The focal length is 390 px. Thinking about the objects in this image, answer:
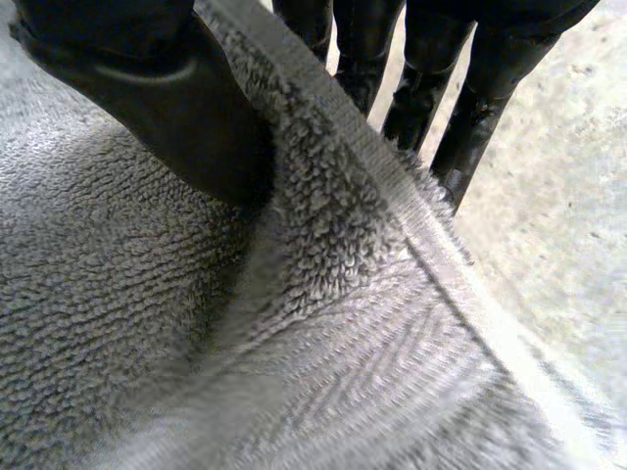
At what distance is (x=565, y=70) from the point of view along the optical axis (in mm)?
583

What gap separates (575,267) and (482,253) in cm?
13.8

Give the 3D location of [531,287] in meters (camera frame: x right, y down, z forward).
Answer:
(0.369, 0.093, 0.638)

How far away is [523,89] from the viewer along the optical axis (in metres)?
0.61

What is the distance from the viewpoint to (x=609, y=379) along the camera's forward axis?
1.972 feet

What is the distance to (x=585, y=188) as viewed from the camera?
0.59 metres

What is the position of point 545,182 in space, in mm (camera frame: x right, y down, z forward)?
(376, -79, 612)

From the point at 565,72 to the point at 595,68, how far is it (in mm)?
36

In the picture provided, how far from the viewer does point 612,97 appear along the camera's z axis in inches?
22.02

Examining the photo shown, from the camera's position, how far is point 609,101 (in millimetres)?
561

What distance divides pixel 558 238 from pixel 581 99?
0.21 metres

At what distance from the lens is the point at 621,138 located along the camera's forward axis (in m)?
0.56

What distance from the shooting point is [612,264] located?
0.58 m

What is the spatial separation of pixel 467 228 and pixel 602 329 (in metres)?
0.25

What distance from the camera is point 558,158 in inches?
23.63

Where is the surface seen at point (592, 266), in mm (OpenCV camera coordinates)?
(440, 55, 596)

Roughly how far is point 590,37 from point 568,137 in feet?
0.47

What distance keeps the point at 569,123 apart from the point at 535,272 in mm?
240
